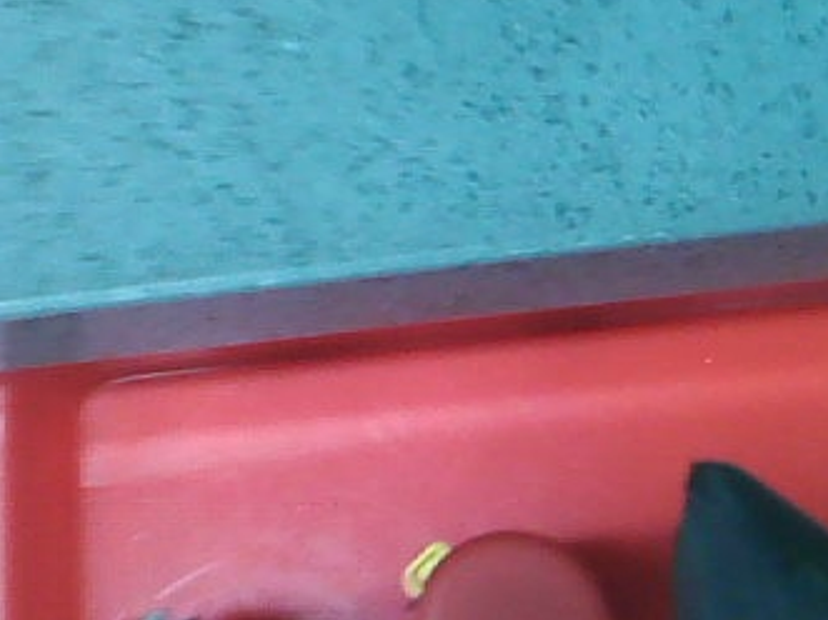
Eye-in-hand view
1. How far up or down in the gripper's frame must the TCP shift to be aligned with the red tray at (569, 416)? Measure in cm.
Down 8.3 centimeters.
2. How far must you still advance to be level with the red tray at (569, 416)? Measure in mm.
About 179 millimeters.
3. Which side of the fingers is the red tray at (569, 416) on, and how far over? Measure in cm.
Right 6.4 centimeters.
